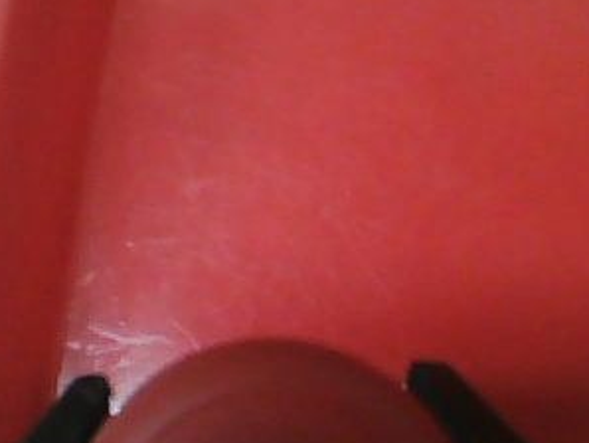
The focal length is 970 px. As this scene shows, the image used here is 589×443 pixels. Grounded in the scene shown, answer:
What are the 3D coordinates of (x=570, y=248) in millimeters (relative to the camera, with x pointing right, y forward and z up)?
(49, 177, -5)

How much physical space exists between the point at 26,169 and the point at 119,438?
82mm

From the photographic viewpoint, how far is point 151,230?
177 millimetres

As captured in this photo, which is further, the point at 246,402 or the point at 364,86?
the point at 364,86

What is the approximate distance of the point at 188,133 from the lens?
0.18 meters

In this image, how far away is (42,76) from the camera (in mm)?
164

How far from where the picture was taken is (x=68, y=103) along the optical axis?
173 millimetres

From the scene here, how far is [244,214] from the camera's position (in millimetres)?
178

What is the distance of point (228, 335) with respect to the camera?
0.571 ft

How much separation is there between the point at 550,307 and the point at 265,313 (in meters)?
0.05

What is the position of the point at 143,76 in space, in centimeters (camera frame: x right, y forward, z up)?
(-2.9, 18.3, 2.8)

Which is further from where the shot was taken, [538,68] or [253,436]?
[538,68]

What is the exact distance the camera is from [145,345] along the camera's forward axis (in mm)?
173

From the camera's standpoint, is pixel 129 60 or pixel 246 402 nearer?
pixel 246 402

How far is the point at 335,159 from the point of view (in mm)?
181

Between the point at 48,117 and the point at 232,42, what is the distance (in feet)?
0.13

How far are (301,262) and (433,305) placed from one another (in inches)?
0.97

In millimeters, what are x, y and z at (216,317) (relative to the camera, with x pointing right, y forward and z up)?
(-14, 174, -17)

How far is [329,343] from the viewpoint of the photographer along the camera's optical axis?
0.17 m

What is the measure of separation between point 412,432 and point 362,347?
83mm
